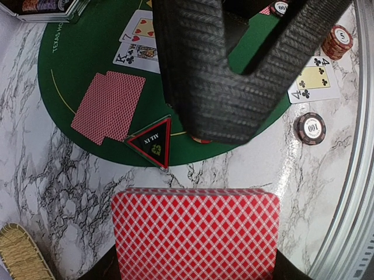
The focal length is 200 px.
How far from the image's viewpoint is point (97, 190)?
24.5 centimetres

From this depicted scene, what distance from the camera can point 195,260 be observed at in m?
0.06

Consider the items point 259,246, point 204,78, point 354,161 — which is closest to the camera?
point 204,78

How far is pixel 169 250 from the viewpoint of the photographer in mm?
64

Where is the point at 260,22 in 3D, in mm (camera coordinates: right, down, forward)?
(98, -171, 229)

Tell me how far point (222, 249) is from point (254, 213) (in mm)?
17

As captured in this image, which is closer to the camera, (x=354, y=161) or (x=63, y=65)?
(x=354, y=161)

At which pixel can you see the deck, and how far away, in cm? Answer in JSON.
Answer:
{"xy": [195, 233], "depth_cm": 6.3}

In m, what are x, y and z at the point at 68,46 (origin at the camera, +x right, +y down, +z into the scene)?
(-0.207, -0.167, 0.262)

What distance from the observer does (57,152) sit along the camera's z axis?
10.05 inches

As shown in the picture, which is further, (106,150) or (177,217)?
(106,150)

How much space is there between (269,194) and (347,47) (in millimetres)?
264

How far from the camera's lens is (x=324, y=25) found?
0.113 ft

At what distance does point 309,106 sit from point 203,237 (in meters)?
0.23

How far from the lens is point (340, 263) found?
202mm

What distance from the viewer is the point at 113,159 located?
242mm

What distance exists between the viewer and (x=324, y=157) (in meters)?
0.21

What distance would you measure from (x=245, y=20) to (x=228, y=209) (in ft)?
0.40
